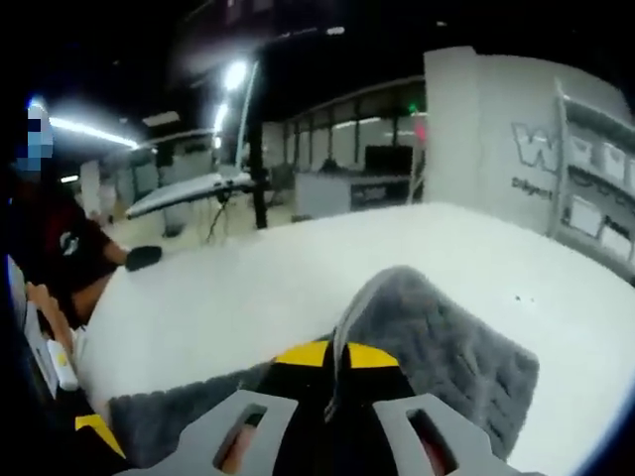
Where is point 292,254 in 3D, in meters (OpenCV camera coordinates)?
(-0.066, 0.011, 0.356)

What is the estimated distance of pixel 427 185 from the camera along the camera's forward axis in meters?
2.31

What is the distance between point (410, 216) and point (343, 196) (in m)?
1.56

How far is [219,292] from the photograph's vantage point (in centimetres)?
24.6

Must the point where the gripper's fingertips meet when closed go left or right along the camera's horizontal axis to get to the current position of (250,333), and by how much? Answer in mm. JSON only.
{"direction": "left", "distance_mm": 91}

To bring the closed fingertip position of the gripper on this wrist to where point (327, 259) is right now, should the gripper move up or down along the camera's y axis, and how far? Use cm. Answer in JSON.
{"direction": "up", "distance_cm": 3.7}

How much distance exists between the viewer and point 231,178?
0.35 m

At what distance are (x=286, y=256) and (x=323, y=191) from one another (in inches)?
79.71

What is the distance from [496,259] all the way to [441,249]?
13.1 centimetres

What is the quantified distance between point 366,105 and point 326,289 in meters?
4.16

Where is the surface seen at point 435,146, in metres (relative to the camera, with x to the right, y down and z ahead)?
(1.231, -1.200, 2.061)

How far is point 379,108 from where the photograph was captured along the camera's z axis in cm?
316.1

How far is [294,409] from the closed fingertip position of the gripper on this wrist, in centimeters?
7.8

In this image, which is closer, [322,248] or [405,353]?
[405,353]

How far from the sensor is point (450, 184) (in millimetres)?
2076

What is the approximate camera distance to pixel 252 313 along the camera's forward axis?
0.703ft

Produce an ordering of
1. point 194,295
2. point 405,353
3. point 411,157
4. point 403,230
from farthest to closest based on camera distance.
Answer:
point 411,157 → point 403,230 → point 194,295 → point 405,353

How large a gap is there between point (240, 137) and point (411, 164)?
2541 mm

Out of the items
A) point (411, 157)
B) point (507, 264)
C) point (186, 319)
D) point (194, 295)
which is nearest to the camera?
point (186, 319)

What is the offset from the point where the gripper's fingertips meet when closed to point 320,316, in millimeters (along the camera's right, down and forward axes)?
(-22, 18, 87)

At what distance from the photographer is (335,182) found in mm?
2102

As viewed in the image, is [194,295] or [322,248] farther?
[322,248]

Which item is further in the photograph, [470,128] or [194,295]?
[470,128]

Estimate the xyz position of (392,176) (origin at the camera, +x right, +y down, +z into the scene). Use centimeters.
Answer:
(71.6, -83.6, 228.2)

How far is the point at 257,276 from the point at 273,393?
242mm

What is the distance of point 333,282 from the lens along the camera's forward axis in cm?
27.8

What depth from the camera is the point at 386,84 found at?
2816mm
